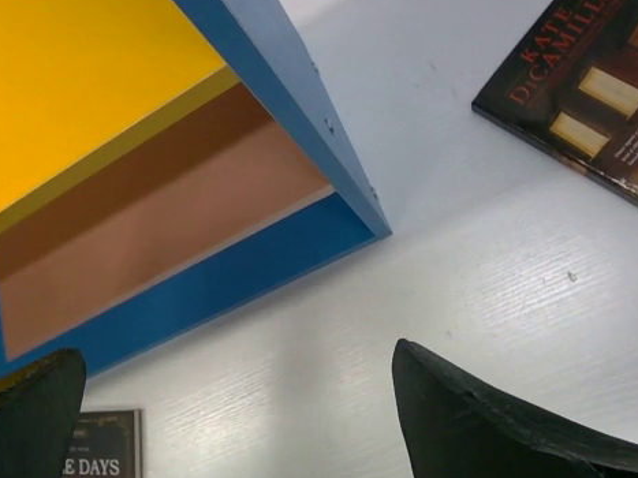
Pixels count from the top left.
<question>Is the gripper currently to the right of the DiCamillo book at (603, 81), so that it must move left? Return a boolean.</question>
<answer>false</answer>
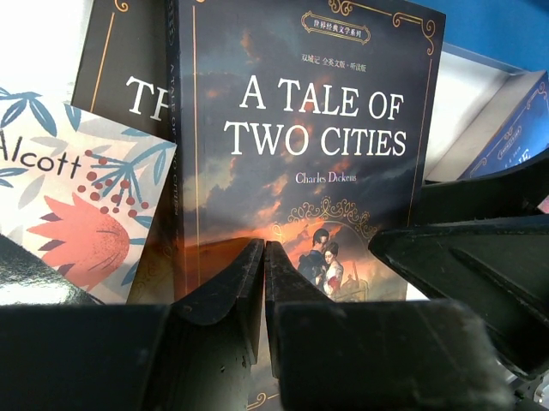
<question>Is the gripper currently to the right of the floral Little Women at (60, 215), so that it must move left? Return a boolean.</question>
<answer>true</answer>
